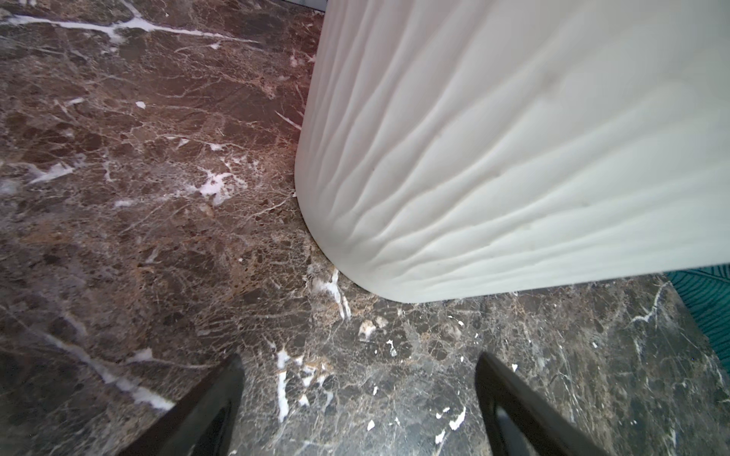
1. Is point [477, 223] at less than 20 centimetres from the camera? Answer yes or no.
Yes.
2. Depth to point [408, 40], please.
7.3 centimetres.
3. Depth ordering question: point [476, 206] in front of point [406, 318] relative to the camera? Answer yes or no.
Yes.
4. Give me the depth of point [298, 243].
21.1 centimetres.
5. checking depth order, point [405, 305] or point [433, 225] nearer the camera?
Point [433, 225].
6. How much distance lies between point [477, 223] and point [476, 206], point to point?
0.9 centimetres.
